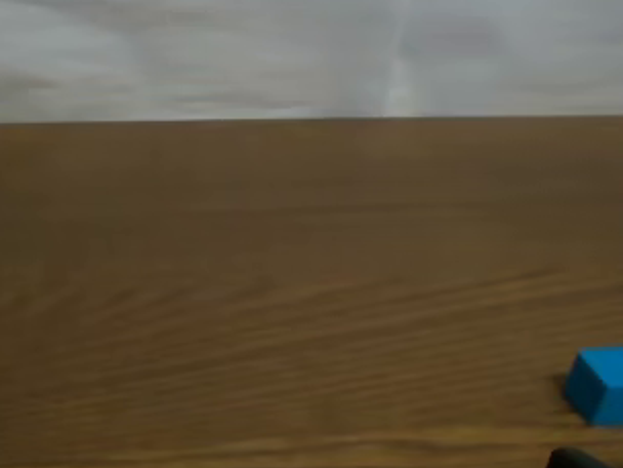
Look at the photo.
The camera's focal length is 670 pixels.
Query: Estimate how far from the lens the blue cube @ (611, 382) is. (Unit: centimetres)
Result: 33.9cm.
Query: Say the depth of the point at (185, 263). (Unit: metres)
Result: The camera is 0.422m from the point at (185, 263).
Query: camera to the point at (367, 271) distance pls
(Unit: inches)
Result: Looks like 17.3in.
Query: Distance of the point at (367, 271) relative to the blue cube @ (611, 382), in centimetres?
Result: About 15.4cm apart.
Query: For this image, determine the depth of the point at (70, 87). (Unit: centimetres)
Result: I'd say 57.4cm.
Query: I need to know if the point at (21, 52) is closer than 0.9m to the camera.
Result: yes
